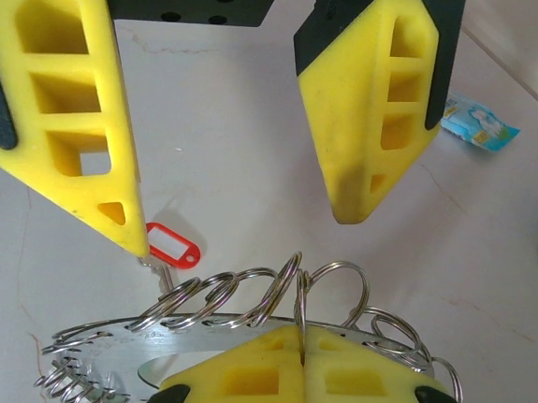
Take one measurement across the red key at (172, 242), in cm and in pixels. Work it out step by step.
Actual size ~ 2.2 cm
Endpoints: (162, 260), (178, 233)
Apparent size = sqrt((178 - 162)**2 + (260 - 233)**2) = 31 px
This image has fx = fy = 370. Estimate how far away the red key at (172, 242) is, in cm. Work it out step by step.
Distance from the camera = focal length * actual size / apparent size = 370 * 2.2 / 31 = 26.3 cm
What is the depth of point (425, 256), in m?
0.31
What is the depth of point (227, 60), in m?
0.43
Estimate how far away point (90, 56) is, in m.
0.07
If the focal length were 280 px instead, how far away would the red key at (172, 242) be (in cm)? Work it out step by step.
Distance from the camera = focal length * actual size / apparent size = 280 * 2.2 / 31 = 19.9 cm
